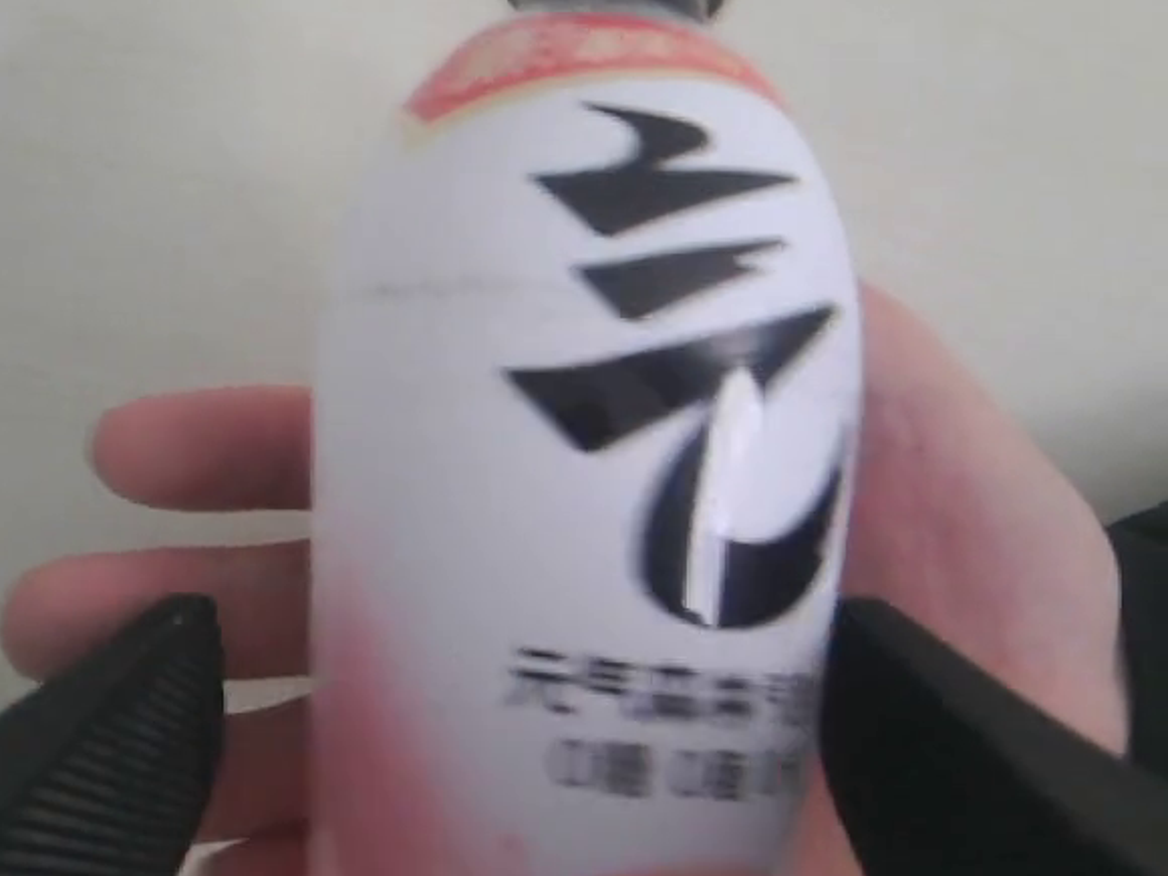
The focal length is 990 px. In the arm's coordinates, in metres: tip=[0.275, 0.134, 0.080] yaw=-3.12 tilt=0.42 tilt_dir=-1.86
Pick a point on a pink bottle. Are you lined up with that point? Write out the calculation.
Pink bottle: pixel (587, 454)
Going straight down, the gripper lands at: (533, 671)
Offset right in the picture ≈ 0.000 m
Offset up in the picture ≈ 0.026 m
Picture right, in the arm's axes = (cos(yaw), sin(yaw)) = (cos(-3.12), sin(-3.12)) = (-1.000, -0.022)
Picture up, in the arm's axes = (-sin(yaw), cos(yaw)) = (0.022, -1.000)
Move = offset right × picture right + offset up × picture up = 0.000 × (-1.000, -0.022) + 0.026 × (0.022, -1.000) = (0.001, -0.026) m
Goal = tip + move = (0.275, 0.134) + (0.001, -0.026) = (0.276, 0.108) m
Distance to move = √(0.001² + (-0.026)²) = 0.026 m
Lined up (within 0.02 m)? 0.026 ≥ 0.02, so no
